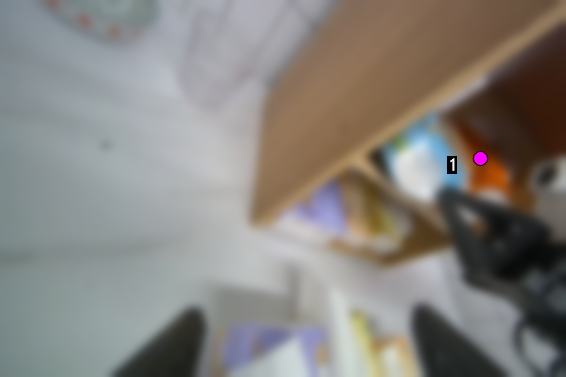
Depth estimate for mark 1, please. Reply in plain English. The picture puts mark 1 at a depth of 32.1cm.
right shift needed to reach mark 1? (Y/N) Y
